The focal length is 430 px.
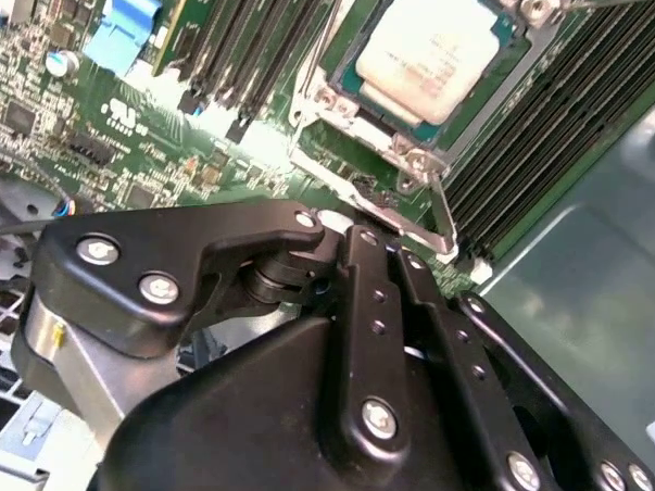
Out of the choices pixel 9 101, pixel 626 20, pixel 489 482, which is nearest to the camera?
pixel 489 482

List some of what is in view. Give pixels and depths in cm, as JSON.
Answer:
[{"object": "motherboard", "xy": [115, 123], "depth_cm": 18.5}, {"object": "cpu", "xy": [427, 49], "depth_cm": 15.9}]

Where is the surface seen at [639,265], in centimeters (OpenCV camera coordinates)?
(10.8, 0.7, 14.7)

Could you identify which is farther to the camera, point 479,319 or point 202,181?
point 202,181

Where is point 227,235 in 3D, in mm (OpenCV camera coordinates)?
(-21, -2, 93)

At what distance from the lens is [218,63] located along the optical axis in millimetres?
167

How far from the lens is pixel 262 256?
0.362ft

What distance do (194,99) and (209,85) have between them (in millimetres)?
11

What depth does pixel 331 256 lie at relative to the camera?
12.0cm

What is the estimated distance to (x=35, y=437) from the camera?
7.15 inches

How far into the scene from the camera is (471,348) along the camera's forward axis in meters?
0.093

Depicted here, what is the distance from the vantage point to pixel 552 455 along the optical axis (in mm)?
91

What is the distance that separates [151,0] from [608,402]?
0.207 meters

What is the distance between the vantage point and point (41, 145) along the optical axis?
0.191m

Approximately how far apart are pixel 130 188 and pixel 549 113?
7.33 inches

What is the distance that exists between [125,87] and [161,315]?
147mm

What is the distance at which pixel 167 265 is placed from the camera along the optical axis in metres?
0.075

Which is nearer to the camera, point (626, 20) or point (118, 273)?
point (118, 273)
